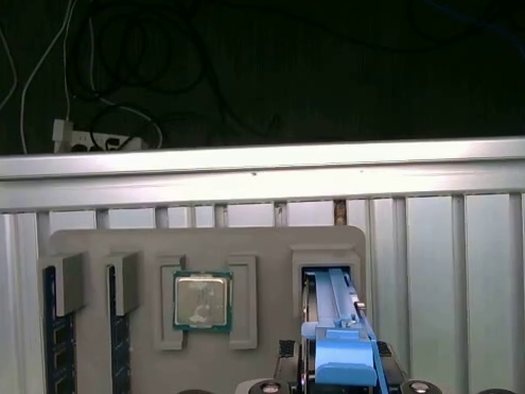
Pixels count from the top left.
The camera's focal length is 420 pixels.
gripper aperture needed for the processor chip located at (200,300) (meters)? Roughly 0.036 m.
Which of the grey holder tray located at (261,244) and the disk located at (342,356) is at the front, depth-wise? The disk is in front.
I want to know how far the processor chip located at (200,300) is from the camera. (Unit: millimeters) Depth: 261 mm.
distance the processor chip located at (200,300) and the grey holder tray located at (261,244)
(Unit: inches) It's about 2.0 in.
